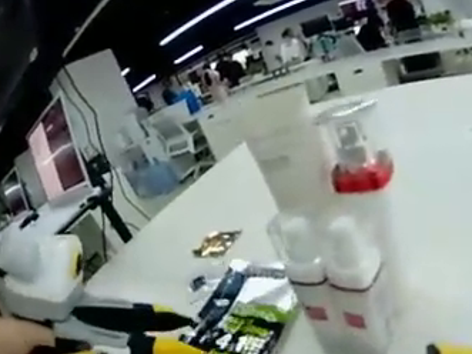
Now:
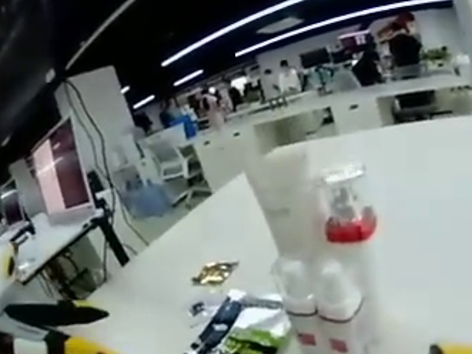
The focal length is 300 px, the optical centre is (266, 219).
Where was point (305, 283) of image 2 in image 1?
[311, 244]
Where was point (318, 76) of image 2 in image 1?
[321, 44]
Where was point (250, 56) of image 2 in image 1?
[250, 29]
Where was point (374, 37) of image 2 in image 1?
[374, 3]
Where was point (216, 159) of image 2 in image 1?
[220, 131]
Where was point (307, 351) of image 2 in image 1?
[317, 327]
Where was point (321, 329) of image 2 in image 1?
[332, 300]
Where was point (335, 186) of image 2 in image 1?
[340, 123]
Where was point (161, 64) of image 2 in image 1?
[159, 44]
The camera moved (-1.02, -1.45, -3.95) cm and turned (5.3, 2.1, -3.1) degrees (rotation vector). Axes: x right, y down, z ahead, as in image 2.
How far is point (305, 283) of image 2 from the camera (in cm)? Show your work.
In image 1: (311, 244)
Lens distortion: small
Without the rotation = (311, 244) rotated by (-5.3, -2.1, 3.1) degrees = (298, 274)
Parallax in y = 274 − 283 = -9 px, too small to triangulate
Depth ≈ 21.0 cm
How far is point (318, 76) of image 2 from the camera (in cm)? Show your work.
In image 1: (321, 44)
Lens distortion: too large to triangulate
Depth ≈ 450.1 cm
